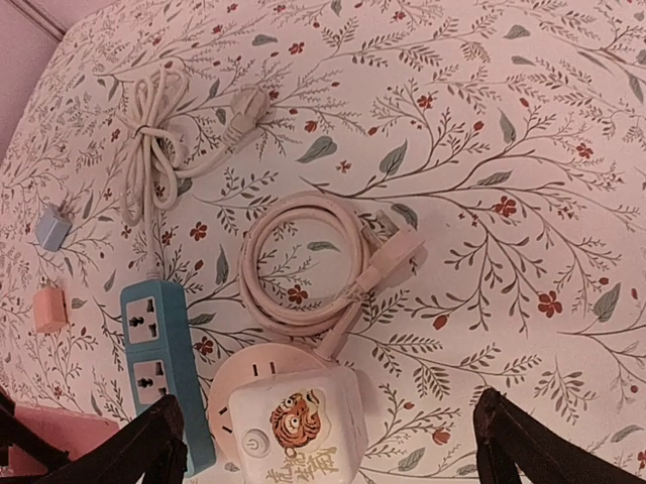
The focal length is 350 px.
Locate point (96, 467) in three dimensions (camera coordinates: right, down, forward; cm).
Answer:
(-5.0, 4.9, 5.2)

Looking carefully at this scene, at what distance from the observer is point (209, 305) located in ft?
0.86

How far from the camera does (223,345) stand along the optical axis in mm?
251

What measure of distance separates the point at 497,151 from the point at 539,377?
16.6 cm

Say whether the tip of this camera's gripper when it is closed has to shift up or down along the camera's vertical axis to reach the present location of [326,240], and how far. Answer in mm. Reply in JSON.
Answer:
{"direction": "up", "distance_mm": 52}

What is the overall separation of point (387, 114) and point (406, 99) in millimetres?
22

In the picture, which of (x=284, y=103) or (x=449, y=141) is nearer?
(x=449, y=141)

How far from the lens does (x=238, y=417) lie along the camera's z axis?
14.7 cm

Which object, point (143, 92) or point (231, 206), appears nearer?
point (231, 206)

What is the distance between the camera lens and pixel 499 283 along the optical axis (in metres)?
0.21

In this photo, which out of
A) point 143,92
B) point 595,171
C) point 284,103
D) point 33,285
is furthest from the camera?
point 33,285

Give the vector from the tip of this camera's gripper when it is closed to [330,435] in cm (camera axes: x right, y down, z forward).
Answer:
(0.1, 3.3, 4.2)

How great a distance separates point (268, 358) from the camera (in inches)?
8.29

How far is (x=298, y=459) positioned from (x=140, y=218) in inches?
10.44

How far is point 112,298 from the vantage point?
0.953 ft

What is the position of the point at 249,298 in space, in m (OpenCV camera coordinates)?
(-0.055, 0.043, 0.247)

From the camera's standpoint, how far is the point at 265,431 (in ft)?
0.47

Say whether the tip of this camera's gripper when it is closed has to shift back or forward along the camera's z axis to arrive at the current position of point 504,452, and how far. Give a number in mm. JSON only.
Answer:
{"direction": "back", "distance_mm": 18}

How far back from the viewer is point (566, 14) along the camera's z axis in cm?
24.2

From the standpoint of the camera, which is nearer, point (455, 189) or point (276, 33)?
point (455, 189)

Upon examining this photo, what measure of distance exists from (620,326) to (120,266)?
430mm

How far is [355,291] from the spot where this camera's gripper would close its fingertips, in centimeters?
12.1

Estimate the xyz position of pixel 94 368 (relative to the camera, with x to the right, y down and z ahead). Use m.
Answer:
(-0.234, 0.131, 0.279)

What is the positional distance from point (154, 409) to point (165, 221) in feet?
0.80

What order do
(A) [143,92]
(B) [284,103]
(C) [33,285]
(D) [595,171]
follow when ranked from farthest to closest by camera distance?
(C) [33,285] → (A) [143,92] → (B) [284,103] → (D) [595,171]

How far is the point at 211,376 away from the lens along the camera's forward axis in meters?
0.25
